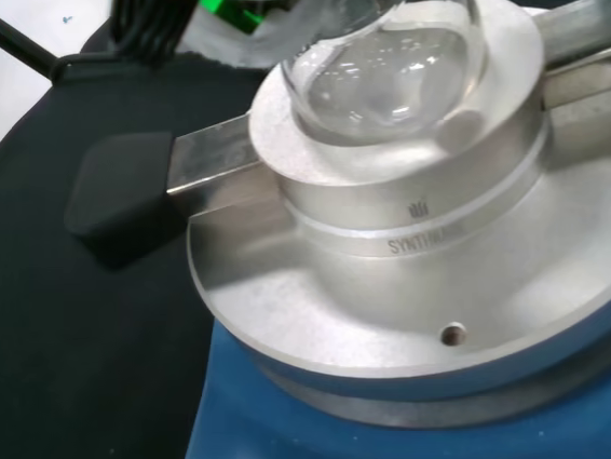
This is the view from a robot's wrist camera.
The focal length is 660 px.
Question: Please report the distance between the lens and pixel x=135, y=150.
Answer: 197 mm

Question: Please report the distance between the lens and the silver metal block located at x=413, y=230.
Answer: 159 mm

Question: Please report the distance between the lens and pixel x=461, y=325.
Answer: 148 mm

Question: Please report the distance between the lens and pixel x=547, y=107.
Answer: 166 mm

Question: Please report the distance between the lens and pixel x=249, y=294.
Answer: 176 mm

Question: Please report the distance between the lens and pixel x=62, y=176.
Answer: 432 mm

